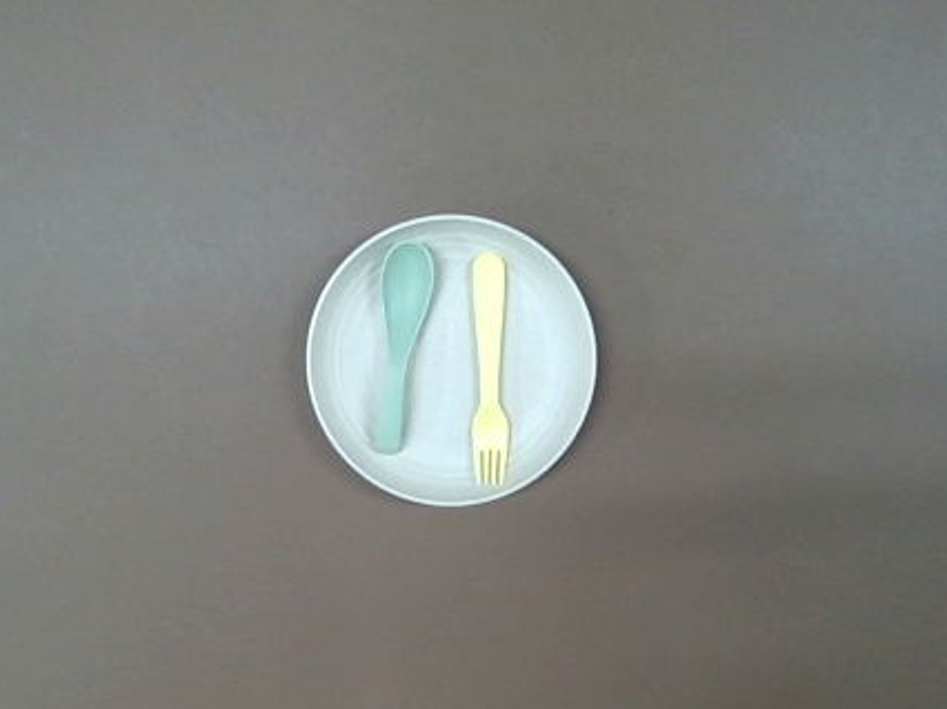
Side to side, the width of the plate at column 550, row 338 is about 20 centimetres.
